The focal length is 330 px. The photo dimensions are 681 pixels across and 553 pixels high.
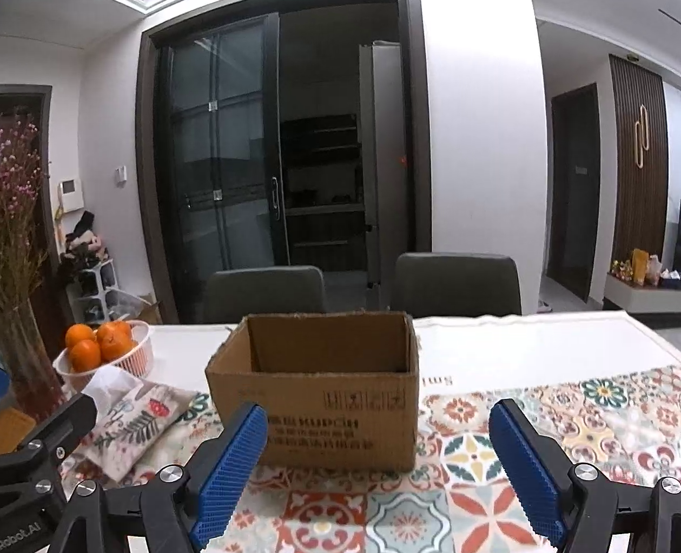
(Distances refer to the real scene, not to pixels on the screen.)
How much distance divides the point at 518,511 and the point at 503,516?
20mm

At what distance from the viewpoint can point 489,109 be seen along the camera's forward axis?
51.47 inches

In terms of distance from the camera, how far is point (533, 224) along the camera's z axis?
4.717 ft

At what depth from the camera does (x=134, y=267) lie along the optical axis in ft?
5.727

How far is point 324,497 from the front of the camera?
32.1cm

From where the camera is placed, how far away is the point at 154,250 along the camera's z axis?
1.727 meters

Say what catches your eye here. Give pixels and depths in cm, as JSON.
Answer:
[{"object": "patterned tablecloth", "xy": [410, 516], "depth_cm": 28.2}, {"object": "open cardboard box", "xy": [318, 391], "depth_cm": 31.5}]

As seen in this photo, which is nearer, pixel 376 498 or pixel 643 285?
pixel 376 498

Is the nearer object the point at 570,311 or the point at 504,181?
the point at 504,181

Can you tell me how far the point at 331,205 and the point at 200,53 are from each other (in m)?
2.161

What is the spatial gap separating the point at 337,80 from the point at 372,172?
2.106 m

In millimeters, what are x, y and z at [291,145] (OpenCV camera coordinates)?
(-563, -1449, 3468)

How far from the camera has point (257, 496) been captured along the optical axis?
1.064 feet

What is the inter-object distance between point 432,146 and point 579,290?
7.898 feet

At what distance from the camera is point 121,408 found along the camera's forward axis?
0.393m

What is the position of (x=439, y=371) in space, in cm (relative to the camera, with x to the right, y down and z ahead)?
(17.4, 16.6, 55.3)

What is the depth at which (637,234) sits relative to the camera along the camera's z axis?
1969 millimetres

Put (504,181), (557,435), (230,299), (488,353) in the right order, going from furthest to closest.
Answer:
(504,181) → (230,299) → (488,353) → (557,435)
